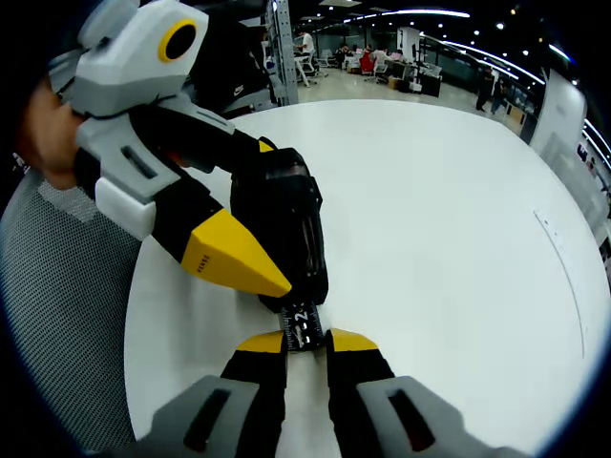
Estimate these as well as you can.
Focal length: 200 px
Q1. depth of the blade seen at [301, 328]
A1. 113 millimeters

Q2. What's the camera depth reading for the spot at pixel [395, 99]?
A2. 2698 millimeters

Q3. how much deeper in the frame is the spot at pixel [470, 256] than the spot at pixel [193, 239]
A3. 81 millimeters

Q4. Which has the lower depth value, the spot at pixel [163, 168] or the spot at pixel [437, 171]?
A4. the spot at pixel [163, 168]

Q5. Assess if the spot at pixel [411, 114] is at a larger distance from the camera than the spot at pixel [206, 189].
A5. yes

Q6. Estimate, in the real 3D scene, the distance from the blade seen at [301, 328] to the spot at pixel [470, 256].
A6. 166 millimeters

